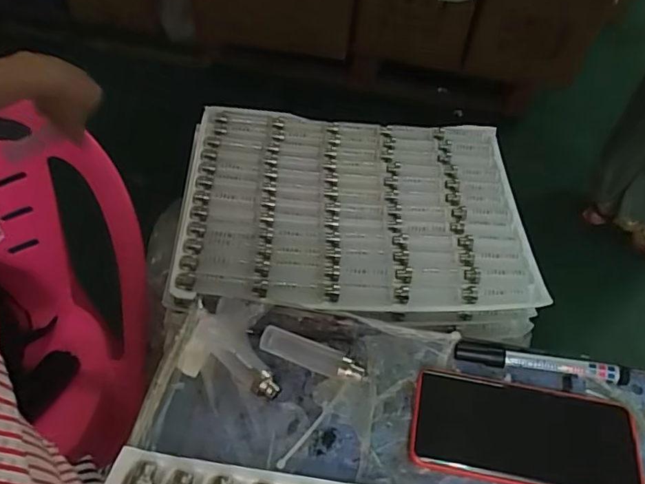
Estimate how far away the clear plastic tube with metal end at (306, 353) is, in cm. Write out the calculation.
Opposite edges: (261, 336), (366, 375)
Real size parallel to the image plane ≈ 8.9 cm
Apparent size = sqrt((366 - 261)^2 + (375 - 336)^2) = 112 px
Focal length ≈ 540 px
Distance = focal length * real size / apparent size = 540 * 8.9 / 112 = 42.9 cm
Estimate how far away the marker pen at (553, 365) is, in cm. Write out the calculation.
Opposite edges: (455, 348), (630, 378)
Real size parallel to the image plane ≈ 14.2 cm
Apparent size = sqrt((630 - 455)^2 + (378 - 348)^2) = 178 px
Distance = focal length * real size / apparent size = 540 * 14.2 / 178 = 43.1 cm
